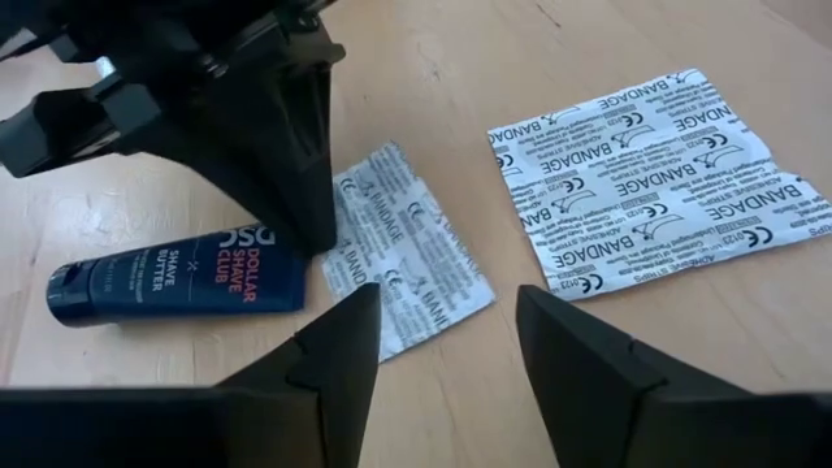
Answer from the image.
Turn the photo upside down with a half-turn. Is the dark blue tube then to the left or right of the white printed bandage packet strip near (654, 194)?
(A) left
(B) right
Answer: B
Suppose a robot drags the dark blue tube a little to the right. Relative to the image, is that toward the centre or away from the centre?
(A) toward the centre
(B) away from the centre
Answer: A
